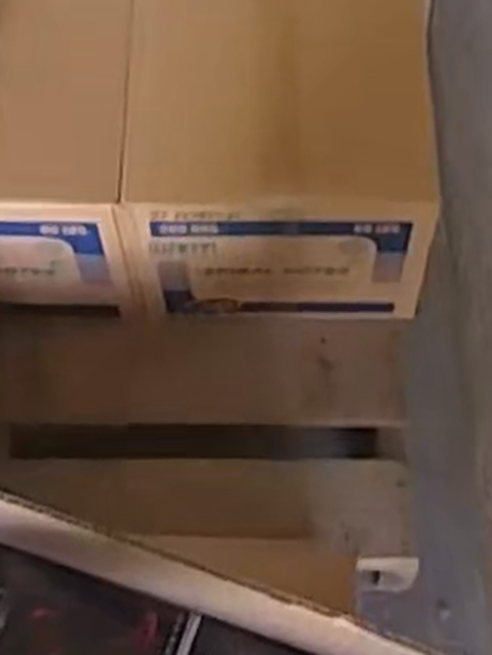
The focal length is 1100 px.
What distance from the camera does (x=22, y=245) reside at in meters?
1.237

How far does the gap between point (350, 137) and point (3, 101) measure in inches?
15.06

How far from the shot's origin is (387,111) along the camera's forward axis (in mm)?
1210

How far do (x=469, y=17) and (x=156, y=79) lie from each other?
29.61 inches

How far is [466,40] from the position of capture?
68.78 inches

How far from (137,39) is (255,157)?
20.1 cm

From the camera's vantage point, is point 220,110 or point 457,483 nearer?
point 220,110

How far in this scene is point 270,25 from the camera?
124.4cm

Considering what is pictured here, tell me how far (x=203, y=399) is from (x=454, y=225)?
0.494 metres

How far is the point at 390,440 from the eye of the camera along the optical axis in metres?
1.353

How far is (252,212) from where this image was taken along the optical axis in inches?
45.83

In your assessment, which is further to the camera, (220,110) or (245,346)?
(245,346)

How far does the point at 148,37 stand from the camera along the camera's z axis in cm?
123.5

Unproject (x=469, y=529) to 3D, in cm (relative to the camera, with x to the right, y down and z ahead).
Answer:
(28.6, 25.6, 143.0)

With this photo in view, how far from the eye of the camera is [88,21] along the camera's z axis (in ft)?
4.072

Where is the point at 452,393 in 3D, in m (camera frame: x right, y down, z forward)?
(0.281, 0.088, 1.499)

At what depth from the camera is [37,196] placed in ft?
3.816

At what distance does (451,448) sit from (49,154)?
2.181 feet

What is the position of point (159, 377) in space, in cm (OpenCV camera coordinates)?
(-10.8, 6.0, 139.5)

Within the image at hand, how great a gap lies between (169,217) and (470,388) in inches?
21.24

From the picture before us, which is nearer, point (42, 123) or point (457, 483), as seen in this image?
point (42, 123)
